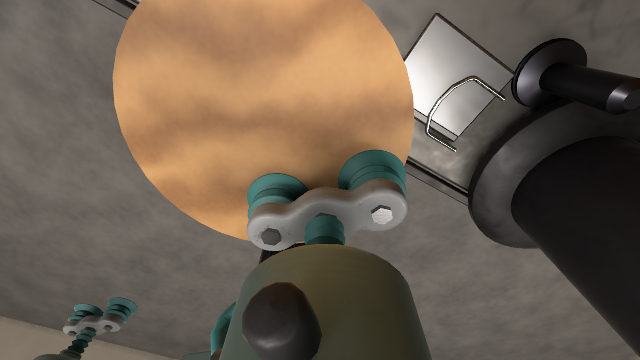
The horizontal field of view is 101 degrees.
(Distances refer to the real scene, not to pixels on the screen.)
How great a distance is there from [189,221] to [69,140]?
0.820 meters

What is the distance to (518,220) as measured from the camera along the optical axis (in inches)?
24.88

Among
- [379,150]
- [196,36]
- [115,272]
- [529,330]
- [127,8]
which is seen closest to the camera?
[196,36]

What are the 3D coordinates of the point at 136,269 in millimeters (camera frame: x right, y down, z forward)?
(-1496, 729, 2149)

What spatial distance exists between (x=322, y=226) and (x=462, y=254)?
2274 mm

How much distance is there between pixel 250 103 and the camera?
110mm

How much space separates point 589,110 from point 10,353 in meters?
4.197

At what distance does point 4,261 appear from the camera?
83.18 inches

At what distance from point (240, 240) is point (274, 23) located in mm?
2018

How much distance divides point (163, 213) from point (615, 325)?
2.101m

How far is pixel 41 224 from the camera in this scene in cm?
189.6

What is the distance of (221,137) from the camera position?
118mm

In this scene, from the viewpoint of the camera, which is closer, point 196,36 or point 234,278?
point 196,36

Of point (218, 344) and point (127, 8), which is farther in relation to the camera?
point (127, 8)

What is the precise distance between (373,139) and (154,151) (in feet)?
0.332

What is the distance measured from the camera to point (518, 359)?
2.888 meters

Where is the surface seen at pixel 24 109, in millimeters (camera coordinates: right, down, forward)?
(-1619, -386, 1444)

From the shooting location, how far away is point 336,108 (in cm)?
11.0

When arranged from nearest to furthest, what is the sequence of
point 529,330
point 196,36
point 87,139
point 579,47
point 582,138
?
point 196,36, point 579,47, point 582,138, point 87,139, point 529,330

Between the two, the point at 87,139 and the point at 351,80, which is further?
the point at 87,139

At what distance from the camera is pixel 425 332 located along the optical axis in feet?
8.575

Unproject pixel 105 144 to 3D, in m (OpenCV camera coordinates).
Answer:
(-1.263, -0.209, 1.552)

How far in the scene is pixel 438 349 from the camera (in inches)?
109.82
